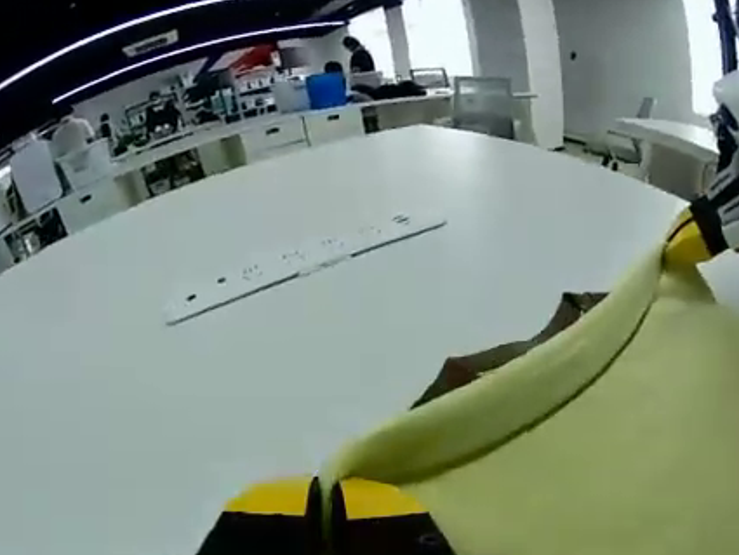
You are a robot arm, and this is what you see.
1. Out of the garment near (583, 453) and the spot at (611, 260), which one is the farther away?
The spot at (611, 260)
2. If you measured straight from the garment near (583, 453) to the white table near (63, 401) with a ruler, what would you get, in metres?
About 0.350 m
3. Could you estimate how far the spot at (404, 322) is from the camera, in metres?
About 0.250 m
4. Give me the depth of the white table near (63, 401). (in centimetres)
About 20.4 cm
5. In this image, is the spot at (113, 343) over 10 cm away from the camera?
Yes
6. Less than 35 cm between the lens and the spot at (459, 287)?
Yes
